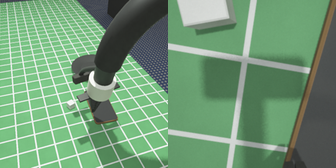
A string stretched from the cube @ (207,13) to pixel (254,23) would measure 2.9 centimetres.
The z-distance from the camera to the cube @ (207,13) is 9.0 centimetres.
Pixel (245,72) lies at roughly 11.5 centimetres from the camera.
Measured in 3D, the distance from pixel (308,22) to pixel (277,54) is 2.5 centimetres.
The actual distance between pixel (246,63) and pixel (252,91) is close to 1.7 centimetres.
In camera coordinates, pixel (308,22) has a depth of 10.6 centimetres.
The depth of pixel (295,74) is 11.2 centimetres.
